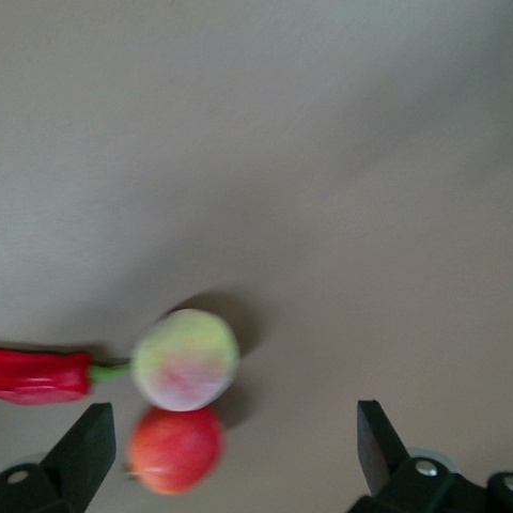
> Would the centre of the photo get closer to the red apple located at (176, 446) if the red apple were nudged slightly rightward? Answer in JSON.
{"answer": "yes"}
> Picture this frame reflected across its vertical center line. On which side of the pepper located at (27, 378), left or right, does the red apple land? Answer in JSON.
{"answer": "left"}
